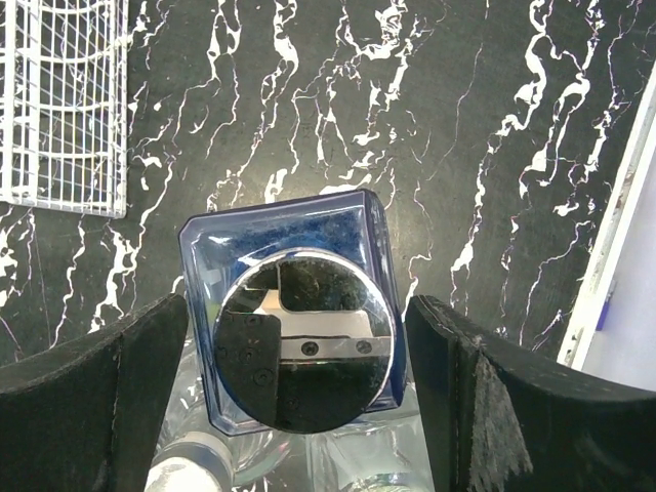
How far is the surface at (540, 435) from me, looking through this camera?
6.2 cm
So how far is the surface at (287, 55) from the surface at (540, 435)?
38.4 cm
How far away does the surface at (233, 260) sit from the point where this was shot?
11.8 cm
